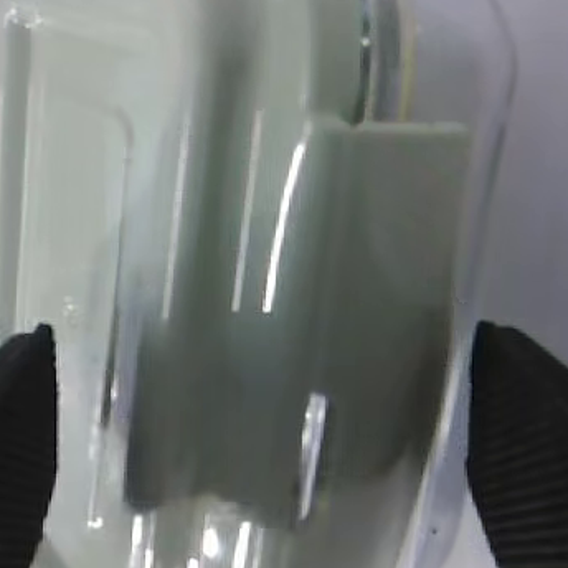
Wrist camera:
> From what the wrist cam shows, up or down to be dead-on the lunch box @ (231, 256)?
up
> What's the camera's distance to the lunch box @ (231, 256)? (in cm)
around 10.2 centimeters
